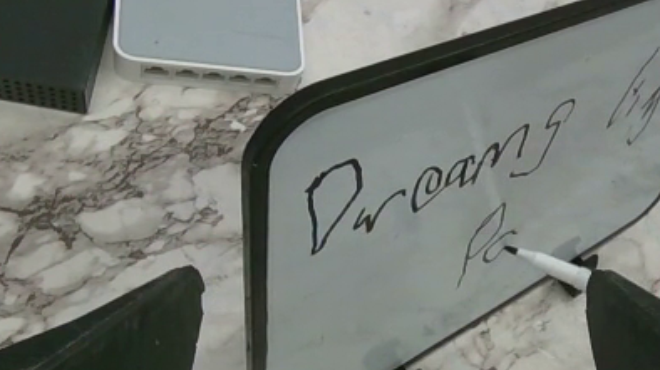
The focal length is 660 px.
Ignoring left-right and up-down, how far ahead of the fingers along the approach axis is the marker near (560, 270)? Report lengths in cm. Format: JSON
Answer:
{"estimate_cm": 8.8}
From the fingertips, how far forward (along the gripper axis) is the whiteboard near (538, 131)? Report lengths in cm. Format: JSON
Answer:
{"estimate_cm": 9.1}
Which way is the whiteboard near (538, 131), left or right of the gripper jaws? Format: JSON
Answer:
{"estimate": "right"}
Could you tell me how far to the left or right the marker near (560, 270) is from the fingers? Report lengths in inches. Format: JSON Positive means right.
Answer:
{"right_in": 2.8}
